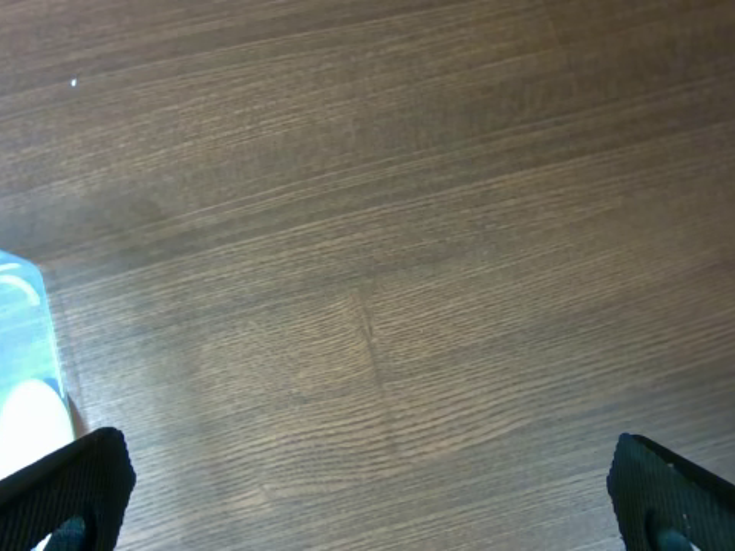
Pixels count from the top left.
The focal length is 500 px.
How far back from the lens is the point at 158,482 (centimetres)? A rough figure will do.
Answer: 26
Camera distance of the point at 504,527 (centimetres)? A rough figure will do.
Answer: 26
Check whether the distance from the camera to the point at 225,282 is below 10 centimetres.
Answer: no
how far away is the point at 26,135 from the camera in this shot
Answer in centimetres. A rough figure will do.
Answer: 30
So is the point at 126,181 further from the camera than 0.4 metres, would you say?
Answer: no
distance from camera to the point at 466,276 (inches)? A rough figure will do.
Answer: 11
